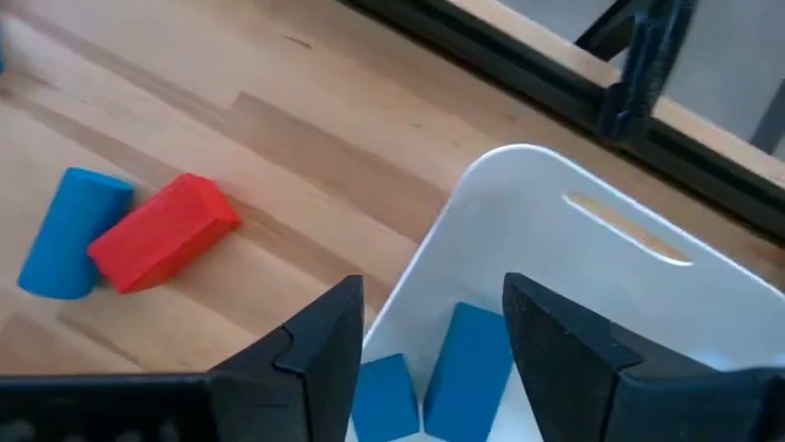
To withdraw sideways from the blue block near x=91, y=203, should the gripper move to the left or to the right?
Right.

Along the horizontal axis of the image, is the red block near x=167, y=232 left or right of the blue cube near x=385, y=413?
Left.

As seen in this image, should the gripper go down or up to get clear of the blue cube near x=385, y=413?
Up.

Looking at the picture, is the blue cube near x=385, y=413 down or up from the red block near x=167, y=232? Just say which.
Down.

